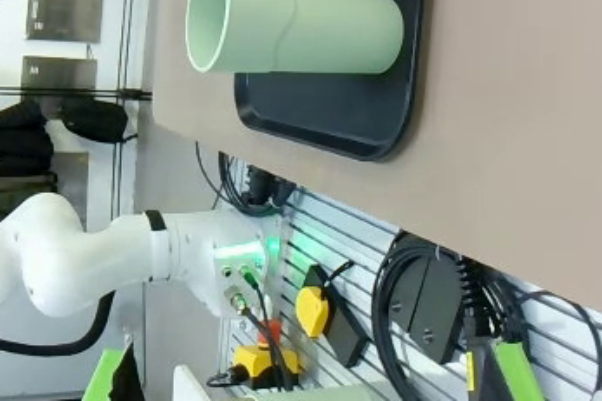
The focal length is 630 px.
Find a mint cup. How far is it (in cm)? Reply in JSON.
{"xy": [294, 16], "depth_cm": 43.9}
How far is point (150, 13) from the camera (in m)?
4.10
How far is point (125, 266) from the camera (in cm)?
92.3
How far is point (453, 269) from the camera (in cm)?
63.4
